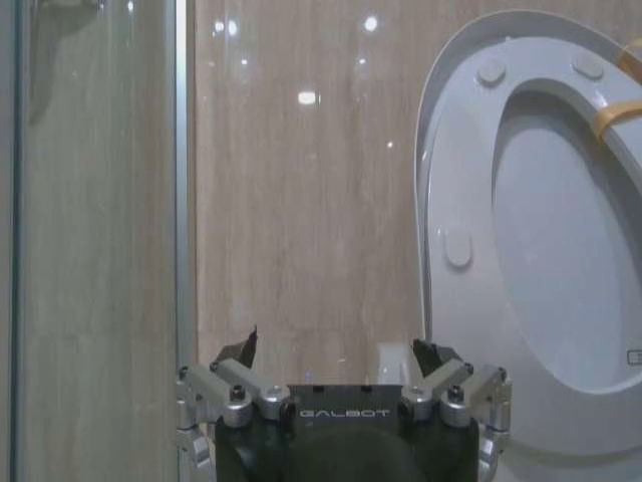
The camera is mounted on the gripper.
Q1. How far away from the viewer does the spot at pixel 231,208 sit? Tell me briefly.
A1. About 28.0 inches from the camera.

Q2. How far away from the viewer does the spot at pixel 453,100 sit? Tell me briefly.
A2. About 18.0 inches from the camera.

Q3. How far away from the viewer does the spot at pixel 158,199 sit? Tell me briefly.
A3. About 26.5 inches from the camera.

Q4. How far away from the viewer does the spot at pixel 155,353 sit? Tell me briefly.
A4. About 25.8 inches from the camera.

